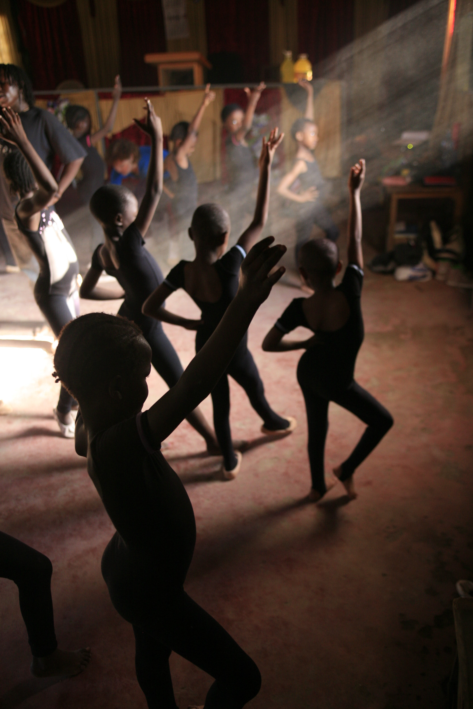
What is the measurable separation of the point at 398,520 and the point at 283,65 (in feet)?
24.7

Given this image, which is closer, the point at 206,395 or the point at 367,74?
the point at 206,395

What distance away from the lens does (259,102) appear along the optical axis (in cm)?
628

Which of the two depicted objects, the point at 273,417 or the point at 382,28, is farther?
the point at 382,28

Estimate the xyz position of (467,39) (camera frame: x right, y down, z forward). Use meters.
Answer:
(3.36, -4.59, 6.88)

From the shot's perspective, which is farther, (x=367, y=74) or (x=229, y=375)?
(x=367, y=74)

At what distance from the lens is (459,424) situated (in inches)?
99.0

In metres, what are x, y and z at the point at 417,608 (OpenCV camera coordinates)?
(0.60, 0.84, 1.57)

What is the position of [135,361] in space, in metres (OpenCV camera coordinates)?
(-0.20, 0.01, 0.93)

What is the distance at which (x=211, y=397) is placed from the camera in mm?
2150

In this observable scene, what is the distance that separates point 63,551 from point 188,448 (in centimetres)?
80

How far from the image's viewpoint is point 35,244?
7.52 feet

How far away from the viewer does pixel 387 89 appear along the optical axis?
8.27 m

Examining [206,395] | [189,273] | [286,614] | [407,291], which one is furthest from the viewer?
[407,291]

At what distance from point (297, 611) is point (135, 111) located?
6.54 metres

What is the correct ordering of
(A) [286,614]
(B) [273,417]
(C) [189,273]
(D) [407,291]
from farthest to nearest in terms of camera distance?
(D) [407,291]
(B) [273,417]
(C) [189,273]
(A) [286,614]

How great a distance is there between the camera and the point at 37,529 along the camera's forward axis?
1939mm

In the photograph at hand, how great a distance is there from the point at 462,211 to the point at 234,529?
5.67 feet

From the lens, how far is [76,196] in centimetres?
689

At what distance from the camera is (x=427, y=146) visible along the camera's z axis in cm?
588

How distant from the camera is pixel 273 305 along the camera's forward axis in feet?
13.7

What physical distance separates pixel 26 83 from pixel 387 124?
731 centimetres

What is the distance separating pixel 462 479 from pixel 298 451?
2.46 feet
